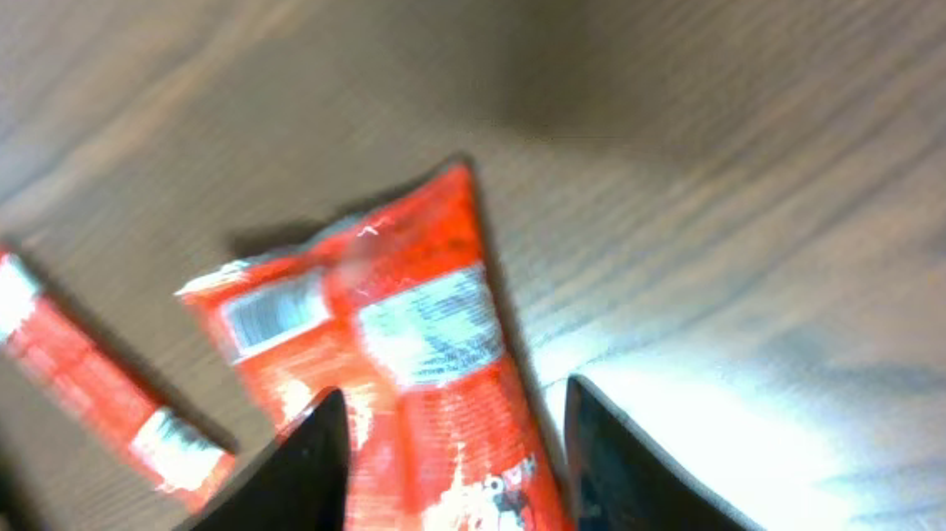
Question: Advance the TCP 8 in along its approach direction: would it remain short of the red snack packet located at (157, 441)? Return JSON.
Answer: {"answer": false}

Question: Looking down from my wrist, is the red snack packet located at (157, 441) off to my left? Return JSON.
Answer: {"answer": true}

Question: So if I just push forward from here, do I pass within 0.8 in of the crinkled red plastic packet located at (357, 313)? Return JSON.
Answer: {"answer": false}

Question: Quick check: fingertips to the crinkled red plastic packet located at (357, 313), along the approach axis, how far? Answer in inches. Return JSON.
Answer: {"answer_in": 2.9}

